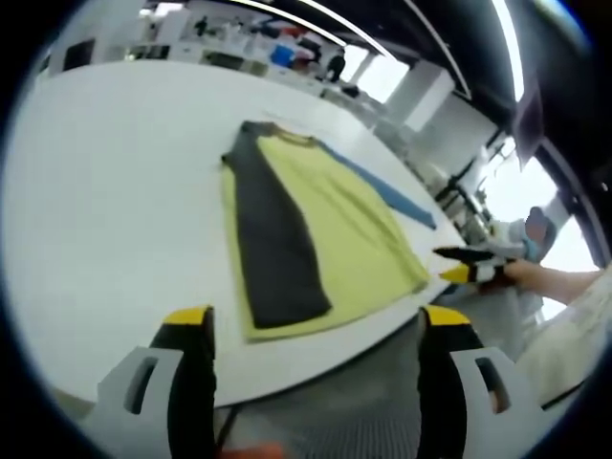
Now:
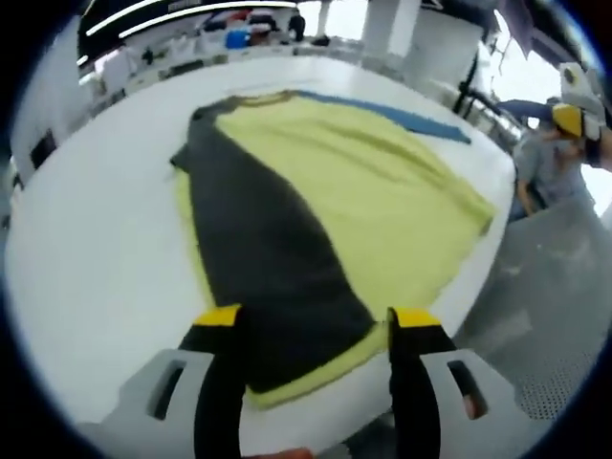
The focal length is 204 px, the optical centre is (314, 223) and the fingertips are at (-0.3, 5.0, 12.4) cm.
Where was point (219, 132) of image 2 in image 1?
[259, 150]
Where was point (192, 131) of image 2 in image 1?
[240, 139]
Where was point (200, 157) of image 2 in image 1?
[244, 164]
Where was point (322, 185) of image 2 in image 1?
[319, 223]
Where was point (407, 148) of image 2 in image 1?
[382, 219]
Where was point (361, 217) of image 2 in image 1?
[338, 252]
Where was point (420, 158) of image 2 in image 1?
[388, 228]
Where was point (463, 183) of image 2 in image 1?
[413, 255]
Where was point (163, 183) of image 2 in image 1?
[209, 171]
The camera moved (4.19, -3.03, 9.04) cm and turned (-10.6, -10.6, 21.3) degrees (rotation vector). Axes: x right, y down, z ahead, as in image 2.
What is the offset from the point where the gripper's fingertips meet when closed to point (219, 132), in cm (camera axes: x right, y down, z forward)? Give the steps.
Same point in image 1: (259, 150)
Lens distortion: too large to triangulate
Depth by eye ≈ 23.2 cm
Right of the camera ≈ -12.7 cm
Down from the camera ≈ -12.2 cm
From the fingertips = (right, down, depth) - fingertips = (-12.7, -12.2, 23.2) - (-0.3, 5.0, 12.4) = (-12.4, -17.2, 10.8) cm
If I closed now, would that point be between the fingertips? no
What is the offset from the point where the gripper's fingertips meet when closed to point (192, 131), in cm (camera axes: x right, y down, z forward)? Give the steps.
Same point in image 1: (240, 139)
Lens distortion: too large to triangulate
Depth by eye ≈ 22.5 cm
Right of the camera ≈ -17.0 cm
Down from the camera ≈ -12.8 cm
From the fingertips = (right, down, depth) - fingertips = (-17.0, -12.8, 22.5) - (-0.3, 5.0, 12.4) = (-16.7, -17.8, 10.1) cm
If I closed now, would that point be between the fingertips? no
